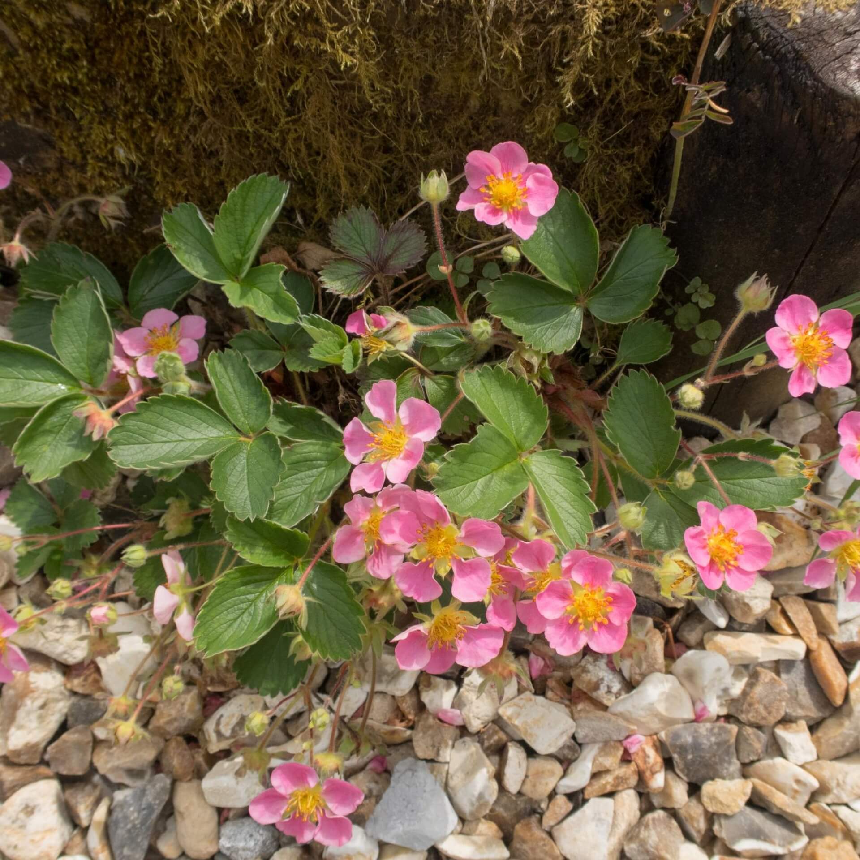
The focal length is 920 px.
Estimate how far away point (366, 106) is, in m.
0.26
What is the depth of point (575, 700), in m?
0.32
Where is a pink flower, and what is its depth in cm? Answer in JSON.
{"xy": [441, 548], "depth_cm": 23.6}
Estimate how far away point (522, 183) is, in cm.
24.9
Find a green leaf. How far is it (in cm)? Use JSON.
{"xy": [169, 433], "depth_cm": 25.4}
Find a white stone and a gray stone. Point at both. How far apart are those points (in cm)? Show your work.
White stone: pixel (655, 704), depth ≈ 30.6 cm
Gray stone: pixel (412, 809), depth ≈ 29.8 cm
Difference across the image ≈ 8.7 cm
Depth difference = 30.6 - 29.8 = 0.8 cm
Total distance = sqrt(difference across the image^2 + depth difference^2) = sqrt(8.7^2 + 0.8^2) = 8.7 cm
